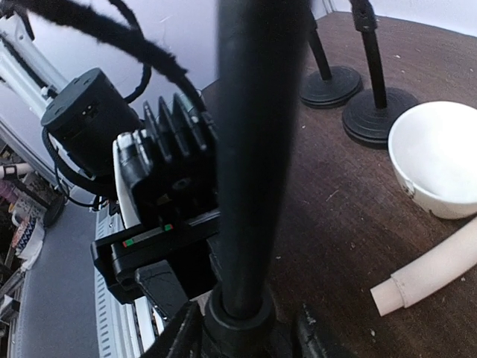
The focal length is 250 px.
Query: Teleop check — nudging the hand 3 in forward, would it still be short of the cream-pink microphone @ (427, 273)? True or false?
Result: false
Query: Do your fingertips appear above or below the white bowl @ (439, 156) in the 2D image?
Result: below
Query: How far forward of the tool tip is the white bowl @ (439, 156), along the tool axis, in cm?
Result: approx. 13.0 cm
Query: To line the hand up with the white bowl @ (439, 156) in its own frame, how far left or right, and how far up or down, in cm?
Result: right 19.7 cm, up 2.5 cm
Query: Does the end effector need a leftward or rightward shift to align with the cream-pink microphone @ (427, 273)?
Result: right
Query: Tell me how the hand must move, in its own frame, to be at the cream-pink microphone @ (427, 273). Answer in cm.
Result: right 13.6 cm, down 3.6 cm, forward 4.1 cm
